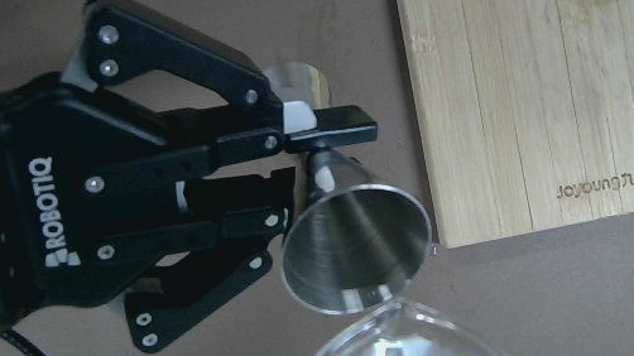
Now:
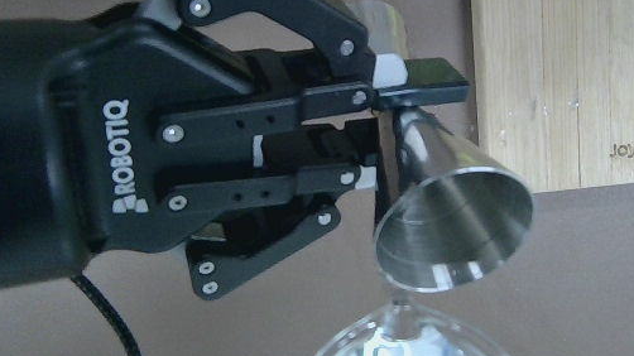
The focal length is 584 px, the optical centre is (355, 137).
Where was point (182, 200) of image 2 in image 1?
[110, 249]
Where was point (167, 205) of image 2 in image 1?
[96, 254]
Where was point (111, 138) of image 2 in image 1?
[38, 193]
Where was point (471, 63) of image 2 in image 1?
[415, 122]
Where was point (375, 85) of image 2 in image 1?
[286, 130]
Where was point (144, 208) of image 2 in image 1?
[76, 261]
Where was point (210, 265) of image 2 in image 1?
[147, 316]
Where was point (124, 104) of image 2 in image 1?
[48, 161]
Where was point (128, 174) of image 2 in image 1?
[57, 228]
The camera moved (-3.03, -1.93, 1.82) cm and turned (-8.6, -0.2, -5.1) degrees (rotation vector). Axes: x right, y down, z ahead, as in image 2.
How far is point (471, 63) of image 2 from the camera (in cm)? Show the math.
Match in image 1: (415, 122)
Lens distortion: small
Without the rotation = (415, 122) rotated by (8.6, 0.2, 5.1) degrees = (423, 39)
Disparity in x = 423 - 471 = -48 px
Pixels from centre = 423 - 355 = 68 px
Depth = (focal length * move right - pixels from centre * move ahead) / disparity = (584 * (-3.03) - 68 * 1.82) / (-48) = (-1769.52 - 123.76) / (-48) = -1893.28 / (-48) = 39.4 cm
